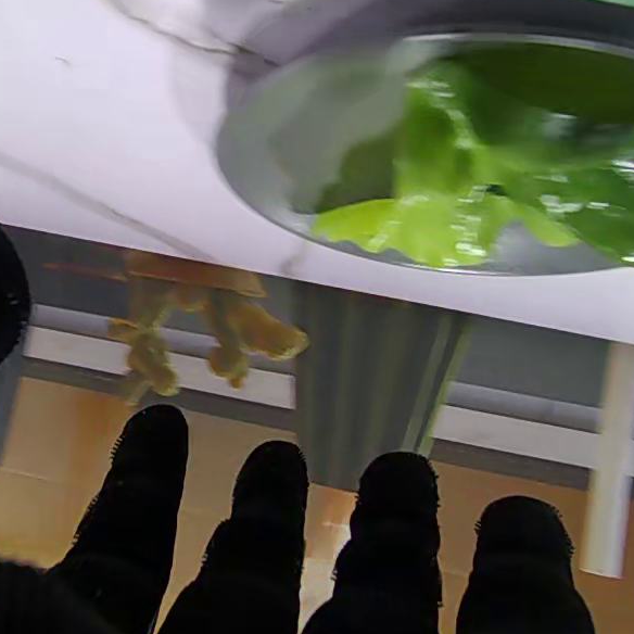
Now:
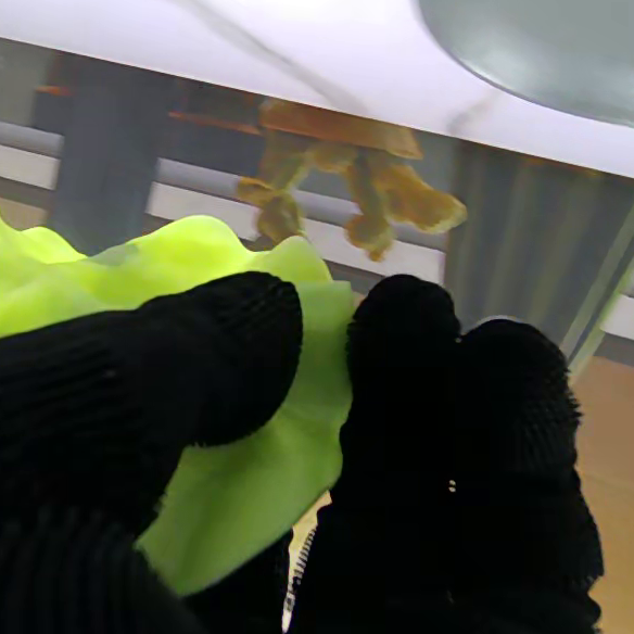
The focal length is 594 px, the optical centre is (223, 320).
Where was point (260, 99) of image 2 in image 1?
[121, 250]
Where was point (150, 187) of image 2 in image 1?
[26, 330]
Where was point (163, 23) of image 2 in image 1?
[27, 194]
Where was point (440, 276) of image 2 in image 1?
[292, 396]
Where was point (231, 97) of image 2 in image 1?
[97, 249]
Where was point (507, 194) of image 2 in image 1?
[339, 324]
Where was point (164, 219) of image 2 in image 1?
[39, 360]
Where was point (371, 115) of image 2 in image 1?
[218, 262]
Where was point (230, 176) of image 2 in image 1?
[102, 318]
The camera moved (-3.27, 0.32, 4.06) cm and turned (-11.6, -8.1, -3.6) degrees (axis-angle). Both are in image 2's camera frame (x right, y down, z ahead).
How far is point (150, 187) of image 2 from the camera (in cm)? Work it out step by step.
In image 1: (26, 330)
Lens distortion: small
Without the rotation = (26, 330) rotated by (11.6, 8.1, 3.6) degrees = (117, 200)
Disparity in x = 117 - 150 = -33 px
Pixels from centre = 117 - 223 = -106 px
Depth = (focal length · move right - pixels from centre · move ahead) / disparity = (594 · (-3.27) - (-106) · 4.06) / (-33) = (-1942.38 - (-430.36)) / (-33) = -1512.02 / (-33) = 45.8 cm
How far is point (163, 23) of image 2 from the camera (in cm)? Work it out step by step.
In image 1: (27, 194)
Lens distortion: small
Without the rotation = (27, 194) rotated by (11.6, 8.1, 3.6) degrees = (119, 58)
Disparity in x = 119 - 163 = -44 px
Pixels from centre = 119 - 223 = -104 px
Depth = (focal length · move right - pixels from centre · move ahead) / disparity = (594 · (-3.27) - (-104) · 4.06) / (-44) = (-1942.38 - (-422.24)) / (-44) = -1520.14 / (-44) = 34.5 cm
